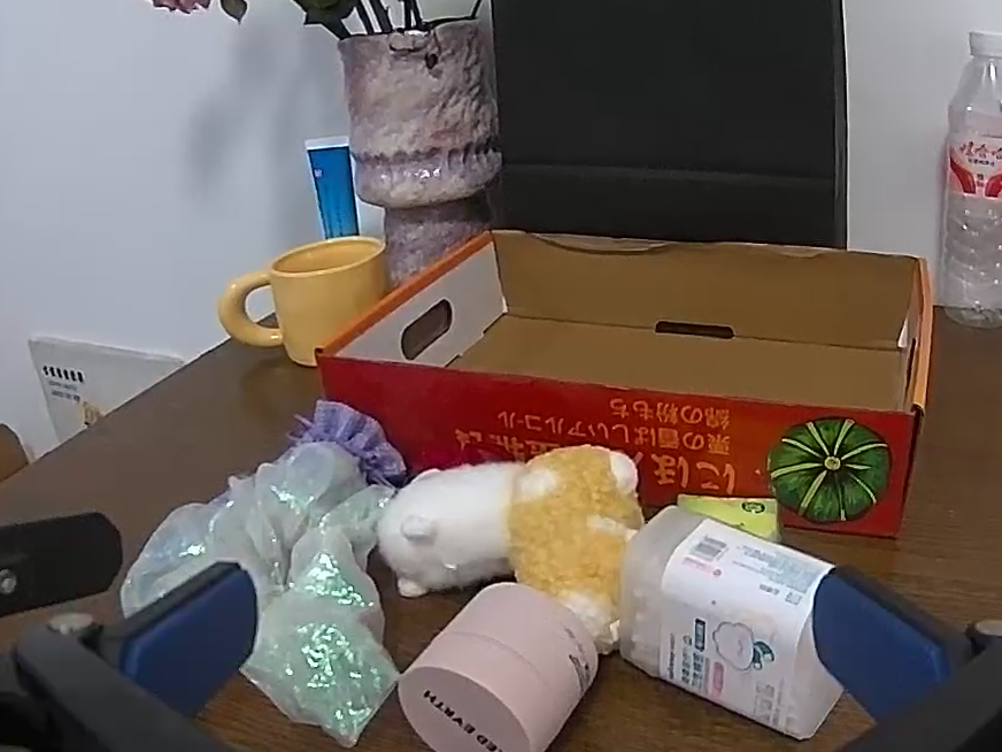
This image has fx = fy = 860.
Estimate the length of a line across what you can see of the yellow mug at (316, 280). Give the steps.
Actual size ~ 12.6 cm
Edges: (250, 344), (361, 237)
Size in the image = sqrt((361 - 250)**2 + (344 - 237)**2) = 154 px
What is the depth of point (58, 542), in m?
0.159
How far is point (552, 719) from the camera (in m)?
0.268
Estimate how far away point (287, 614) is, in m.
0.319
